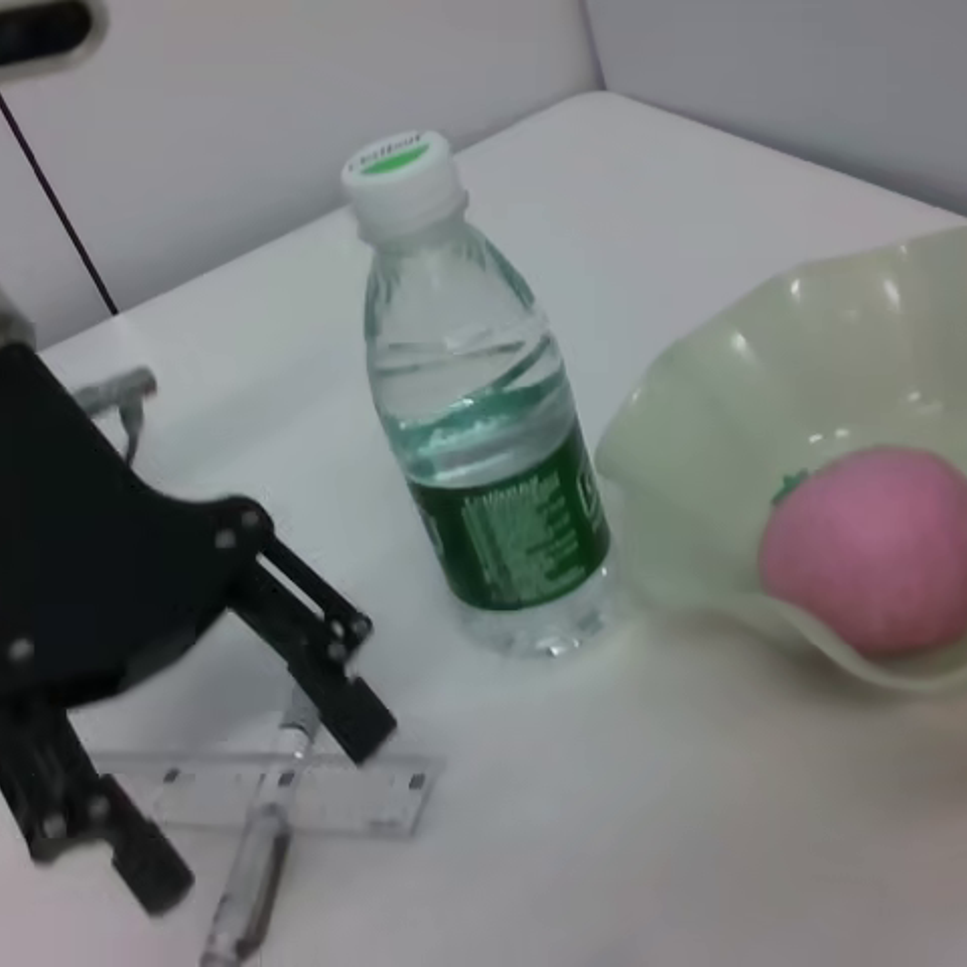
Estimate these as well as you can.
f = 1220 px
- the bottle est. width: 5.8 centimeters
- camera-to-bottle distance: 35.7 centimeters
